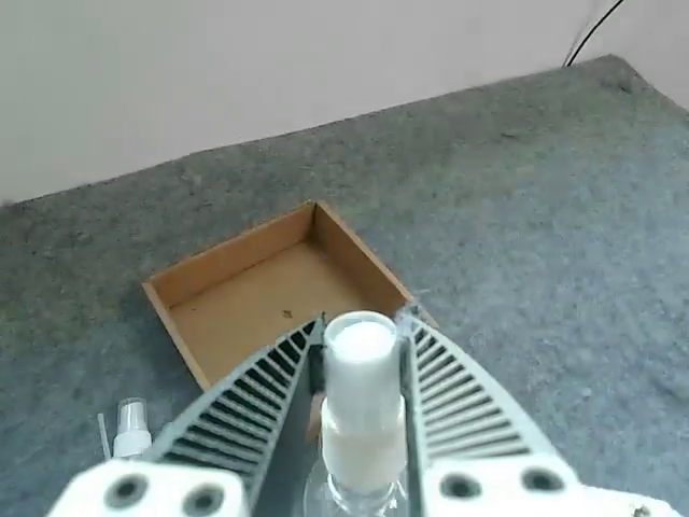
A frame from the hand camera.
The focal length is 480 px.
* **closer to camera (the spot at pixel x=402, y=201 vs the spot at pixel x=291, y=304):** The spot at pixel x=291, y=304
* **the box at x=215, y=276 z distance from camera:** 38.5 centimetres
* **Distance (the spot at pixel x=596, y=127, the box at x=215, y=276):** 45.8 centimetres
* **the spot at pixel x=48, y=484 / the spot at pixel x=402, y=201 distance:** 34.9 centimetres
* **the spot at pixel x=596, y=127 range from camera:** 55.8 centimetres
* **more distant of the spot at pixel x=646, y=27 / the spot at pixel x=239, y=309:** The spot at pixel x=646, y=27
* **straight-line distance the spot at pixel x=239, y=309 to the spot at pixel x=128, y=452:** 12.5 centimetres
